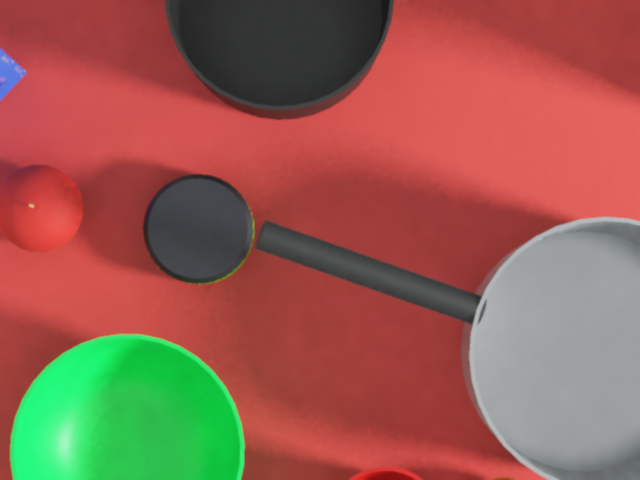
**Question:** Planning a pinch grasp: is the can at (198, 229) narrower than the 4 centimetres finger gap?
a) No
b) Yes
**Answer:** a)

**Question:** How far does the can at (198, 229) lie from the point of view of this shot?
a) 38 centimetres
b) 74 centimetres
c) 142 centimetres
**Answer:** c)

